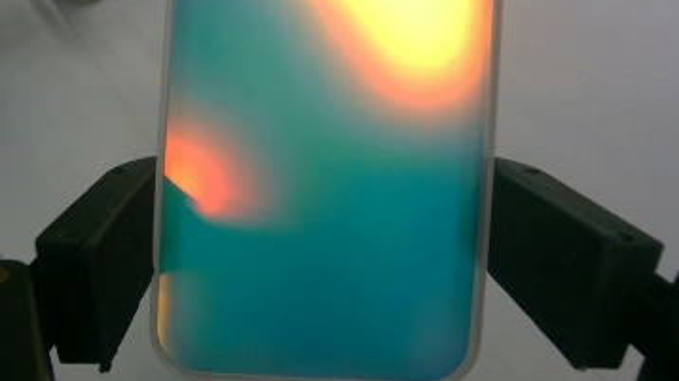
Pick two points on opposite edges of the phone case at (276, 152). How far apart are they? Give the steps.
Real span: about 6.5 cm
Edges: (160, 147), (490, 163)
Apparent span = sqrt((490 - 160)^2 + (163 - 147)^2) = 330 px
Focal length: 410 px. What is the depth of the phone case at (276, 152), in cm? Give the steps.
Distance = focal length * real span / apparent span = 410 * 6.5 / 330 = 8.1 cm
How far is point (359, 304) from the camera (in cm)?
7.9
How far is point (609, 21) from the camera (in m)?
0.250
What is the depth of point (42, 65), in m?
0.322
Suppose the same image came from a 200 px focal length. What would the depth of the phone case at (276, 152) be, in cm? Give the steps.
Distance = focal length * real span / apparent span = 200 * 6.5 / 330 = 3.9 cm
